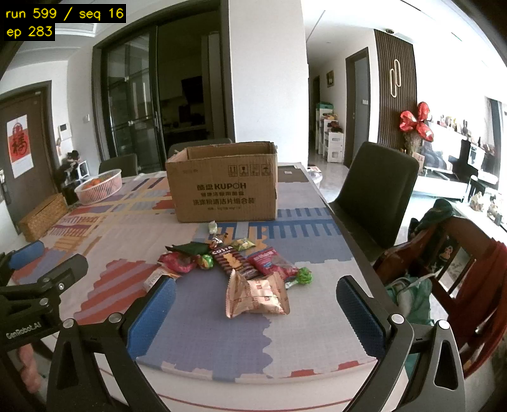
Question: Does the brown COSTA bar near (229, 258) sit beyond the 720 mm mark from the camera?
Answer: no

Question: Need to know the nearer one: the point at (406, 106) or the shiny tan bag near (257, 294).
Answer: I'd say the shiny tan bag near (257, 294).

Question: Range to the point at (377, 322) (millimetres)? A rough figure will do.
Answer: The depth is 60 mm.

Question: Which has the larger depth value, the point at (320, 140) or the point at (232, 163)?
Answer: The point at (320, 140) is further.

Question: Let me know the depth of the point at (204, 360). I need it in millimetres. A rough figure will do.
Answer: Around 176 mm.

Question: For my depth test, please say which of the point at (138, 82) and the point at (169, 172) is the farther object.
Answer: Farther: the point at (138, 82)

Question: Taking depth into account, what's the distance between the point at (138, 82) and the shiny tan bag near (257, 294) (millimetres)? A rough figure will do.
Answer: It comes to 2129 mm.

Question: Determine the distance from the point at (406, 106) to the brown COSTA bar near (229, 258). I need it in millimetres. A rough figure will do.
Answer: Around 2918 mm, point to point.

